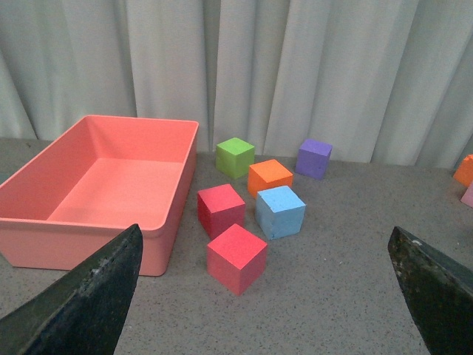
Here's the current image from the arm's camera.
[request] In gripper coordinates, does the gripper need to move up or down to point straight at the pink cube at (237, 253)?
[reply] Down.
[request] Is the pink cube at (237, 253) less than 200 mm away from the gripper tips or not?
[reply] No.
